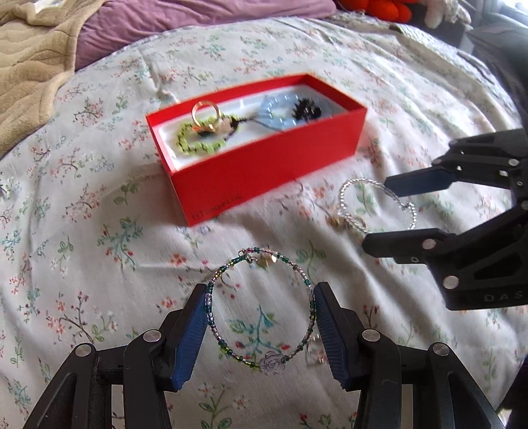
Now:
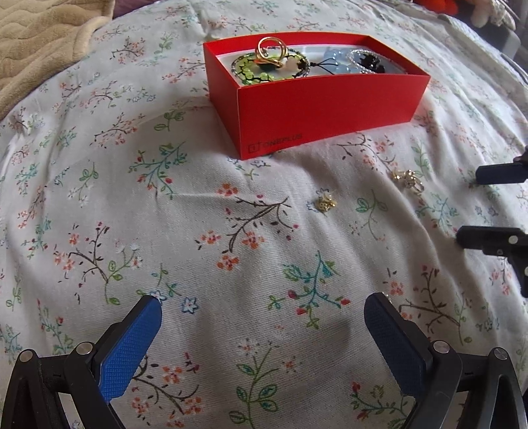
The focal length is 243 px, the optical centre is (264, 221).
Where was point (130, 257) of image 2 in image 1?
[107, 322]
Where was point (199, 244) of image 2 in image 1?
[159, 308]
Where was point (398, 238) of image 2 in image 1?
[338, 281]
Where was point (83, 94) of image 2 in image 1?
[52, 160]
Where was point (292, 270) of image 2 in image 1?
[237, 324]
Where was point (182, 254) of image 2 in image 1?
[147, 318]
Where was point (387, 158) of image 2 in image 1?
[326, 203]
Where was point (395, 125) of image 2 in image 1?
[336, 164]
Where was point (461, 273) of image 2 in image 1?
[408, 303]
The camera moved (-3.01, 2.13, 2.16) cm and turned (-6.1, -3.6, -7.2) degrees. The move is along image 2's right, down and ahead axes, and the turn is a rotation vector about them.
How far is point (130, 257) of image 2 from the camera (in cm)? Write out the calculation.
Match in image 1: (107, 322)
Lens distortion: too large to triangulate
Depth ≈ 12.8 cm
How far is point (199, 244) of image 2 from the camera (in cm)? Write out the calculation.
Match in image 1: (159, 308)
Lens distortion: too large to triangulate
Depth ≈ 13.2 cm
